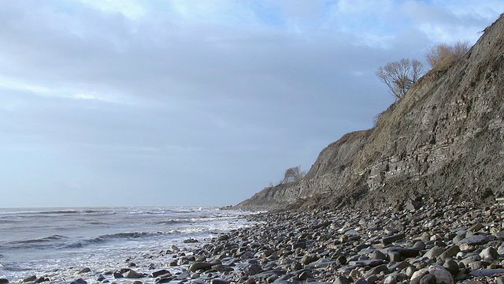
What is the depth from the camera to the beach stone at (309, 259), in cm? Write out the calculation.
Edges: (300, 262), (316, 255)
Real size across the line of sight ≈ 33.2 cm
Size in the image = √((316 - 300)² + (262 - 255)²) = 17 px
Focal length ≈ 450 px
Depth = focal length · real size / size in the image = 450 · 33.2 / 17 = 878.8 cm
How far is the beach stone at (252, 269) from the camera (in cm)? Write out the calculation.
Edges: (244, 272), (261, 266)
Real size across the line of sight ≈ 33.2 cm
Size in the image = √((261 - 244)² + (272 - 266)²) = 18 px
Depth = focal length · real size / size in the image = 450 · 33.2 / 18 = 830.0 cm
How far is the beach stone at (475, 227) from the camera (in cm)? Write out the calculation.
Edges: (468, 231), (482, 224)
Real size across the line of sight ≈ 27.0 cm
Size in the image = √((482 - 468)² + (231 - 224)²) = 16 px
Depth = focal length · real size / size in the image = 450 · 27.0 / 16 = 759.4 cm
